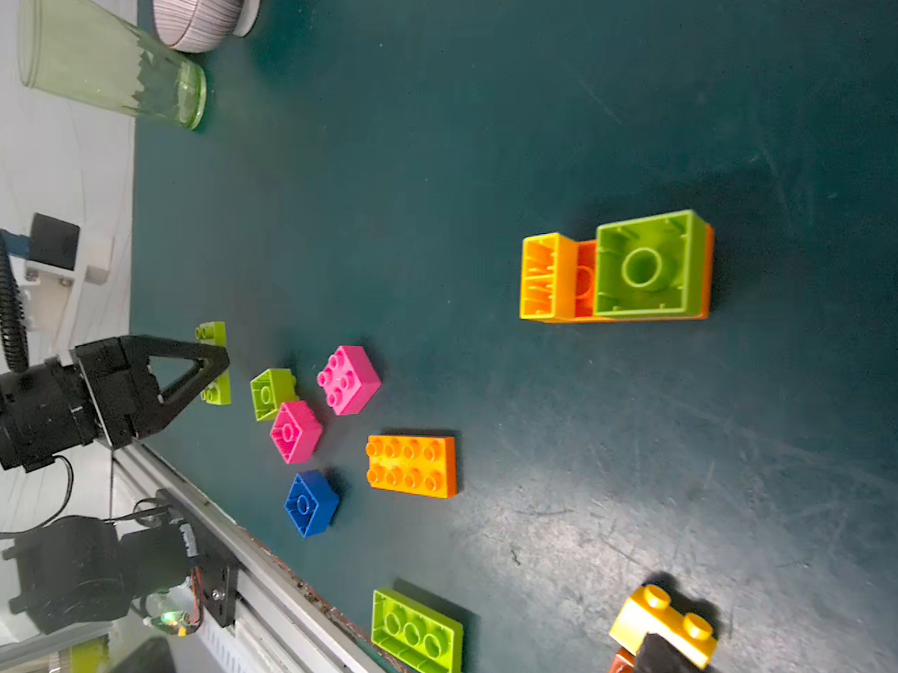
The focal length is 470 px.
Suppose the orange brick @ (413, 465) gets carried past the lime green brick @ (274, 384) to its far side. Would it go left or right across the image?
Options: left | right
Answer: left
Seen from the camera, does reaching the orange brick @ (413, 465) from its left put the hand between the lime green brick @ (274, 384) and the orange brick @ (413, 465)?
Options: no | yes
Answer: yes
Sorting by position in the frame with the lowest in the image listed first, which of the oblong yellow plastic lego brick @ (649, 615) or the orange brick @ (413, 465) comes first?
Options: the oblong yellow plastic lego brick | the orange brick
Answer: the oblong yellow plastic lego brick
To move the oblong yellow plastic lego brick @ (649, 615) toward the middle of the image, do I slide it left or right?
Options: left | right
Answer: left
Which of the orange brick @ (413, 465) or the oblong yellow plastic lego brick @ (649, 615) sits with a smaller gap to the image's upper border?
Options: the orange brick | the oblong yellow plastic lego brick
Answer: the orange brick
